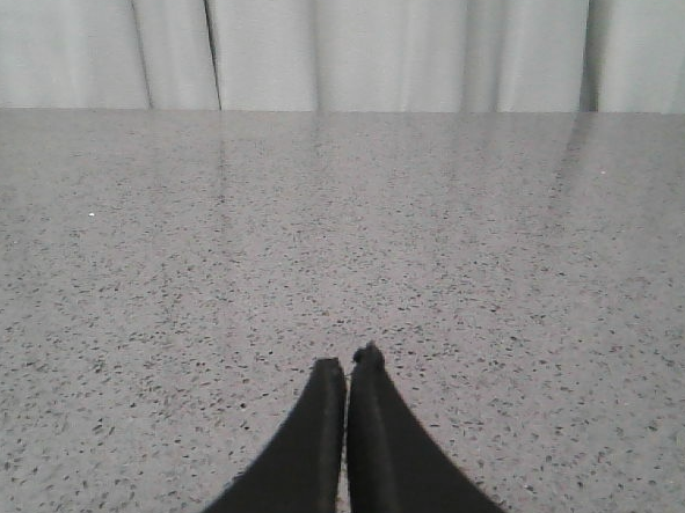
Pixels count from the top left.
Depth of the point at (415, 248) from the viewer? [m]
0.339m.
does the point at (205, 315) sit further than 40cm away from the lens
No.
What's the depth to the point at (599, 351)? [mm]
255mm.
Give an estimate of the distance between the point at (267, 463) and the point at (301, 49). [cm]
55.7cm.
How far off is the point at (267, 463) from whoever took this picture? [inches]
3.0in.
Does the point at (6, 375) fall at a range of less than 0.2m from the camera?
No.
